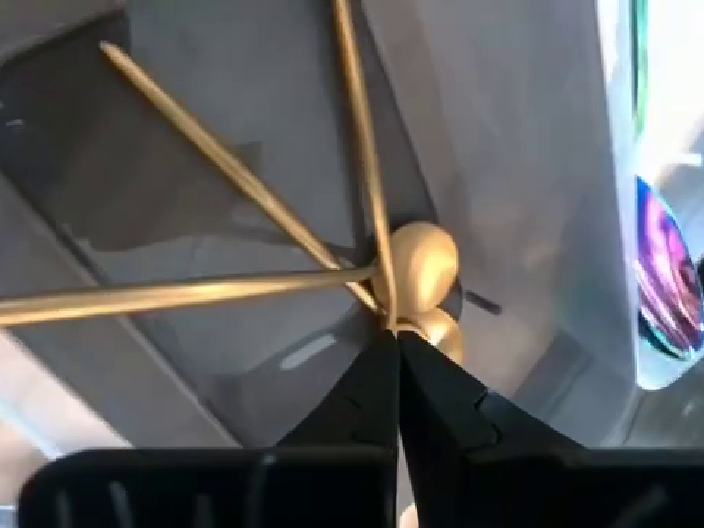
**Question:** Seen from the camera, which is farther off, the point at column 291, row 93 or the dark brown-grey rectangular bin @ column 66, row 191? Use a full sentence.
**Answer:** Depth comparison of the point at column 291, row 93 and the dark brown-grey rectangular bin @ column 66, row 191: the farther is the point at column 291, row 93.

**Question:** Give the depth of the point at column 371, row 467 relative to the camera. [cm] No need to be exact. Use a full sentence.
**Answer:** The point at column 371, row 467 has a depth from the camera of 3 centimetres.

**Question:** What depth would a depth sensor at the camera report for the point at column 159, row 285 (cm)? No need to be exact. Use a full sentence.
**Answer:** The point at column 159, row 285 lies at roughly 16 centimetres from the camera.

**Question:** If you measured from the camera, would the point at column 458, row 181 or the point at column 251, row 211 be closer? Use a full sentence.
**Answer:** Measured from the camera, the closer of the point at column 458, row 181 and the point at column 251, row 211 is the point at column 251, row 211.

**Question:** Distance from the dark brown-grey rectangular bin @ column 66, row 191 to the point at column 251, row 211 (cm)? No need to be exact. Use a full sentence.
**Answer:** The direct distance between the point at column 251, row 211 and the dark brown-grey rectangular bin @ column 66, row 191 works out to 6 centimetres.

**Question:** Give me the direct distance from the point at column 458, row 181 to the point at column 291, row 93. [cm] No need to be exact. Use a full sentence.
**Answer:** A straight line from the point at column 458, row 181 to the point at column 291, row 93 would be 7 centimetres long.

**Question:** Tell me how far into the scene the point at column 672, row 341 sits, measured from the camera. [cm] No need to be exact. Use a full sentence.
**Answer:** The distance between the lens and the point at column 672, row 341 is 17 centimetres.

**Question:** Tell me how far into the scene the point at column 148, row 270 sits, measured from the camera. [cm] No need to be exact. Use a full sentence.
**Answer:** Along the camera's viewing axis, the point at column 148, row 270 is 16 centimetres out.

